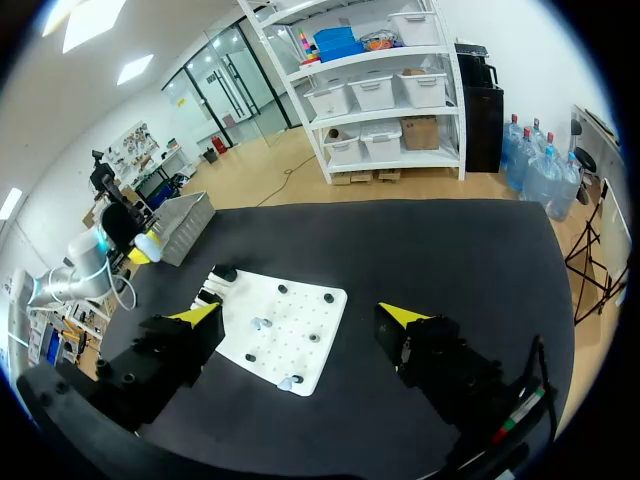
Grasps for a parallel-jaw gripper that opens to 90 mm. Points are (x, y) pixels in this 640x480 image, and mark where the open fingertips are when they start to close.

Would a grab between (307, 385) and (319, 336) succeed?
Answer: No

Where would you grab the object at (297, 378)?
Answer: [[284, 374], [302, 391]]

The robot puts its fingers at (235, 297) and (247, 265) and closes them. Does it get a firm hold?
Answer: No

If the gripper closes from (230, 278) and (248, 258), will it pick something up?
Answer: No

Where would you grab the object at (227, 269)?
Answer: [[212, 281], [245, 270]]

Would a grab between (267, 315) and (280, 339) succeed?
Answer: No

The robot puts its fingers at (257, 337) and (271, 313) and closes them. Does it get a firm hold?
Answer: Yes

